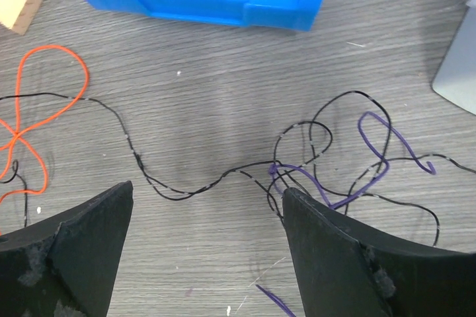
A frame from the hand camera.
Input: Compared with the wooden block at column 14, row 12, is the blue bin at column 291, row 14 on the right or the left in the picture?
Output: right
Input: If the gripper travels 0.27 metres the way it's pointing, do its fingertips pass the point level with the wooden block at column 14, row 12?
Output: yes
